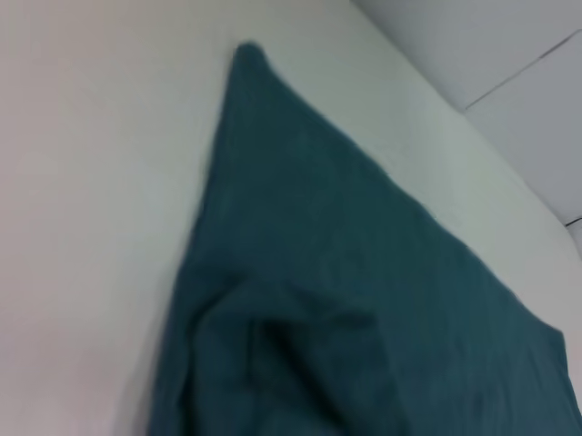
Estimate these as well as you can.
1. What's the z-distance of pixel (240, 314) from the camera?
11.3 inches
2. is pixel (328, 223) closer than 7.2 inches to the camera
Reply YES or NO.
NO
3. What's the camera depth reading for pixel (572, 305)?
32.3 inches
